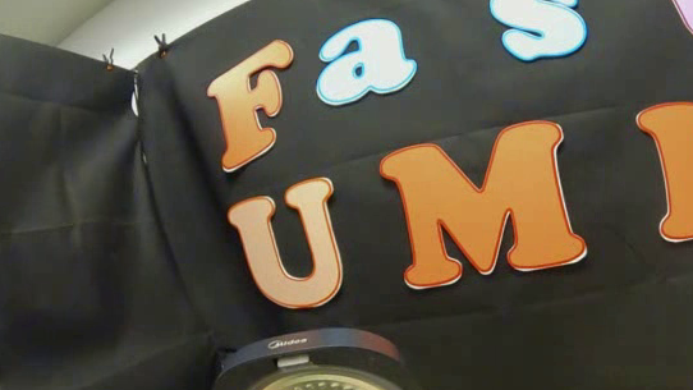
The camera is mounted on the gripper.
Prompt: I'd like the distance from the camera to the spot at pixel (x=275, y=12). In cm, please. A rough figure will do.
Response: It's roughly 105 cm from the lens.

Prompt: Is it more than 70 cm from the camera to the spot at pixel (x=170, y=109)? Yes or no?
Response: yes

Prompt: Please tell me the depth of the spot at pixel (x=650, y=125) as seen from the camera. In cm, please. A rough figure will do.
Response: Roughly 61 cm from the viewpoint.

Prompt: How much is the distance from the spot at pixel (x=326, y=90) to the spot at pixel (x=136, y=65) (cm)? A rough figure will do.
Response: It's about 85 cm.

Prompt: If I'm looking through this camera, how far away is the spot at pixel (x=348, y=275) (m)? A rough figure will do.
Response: Its depth is about 0.89 m.

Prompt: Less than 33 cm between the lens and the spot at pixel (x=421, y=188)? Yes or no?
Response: no

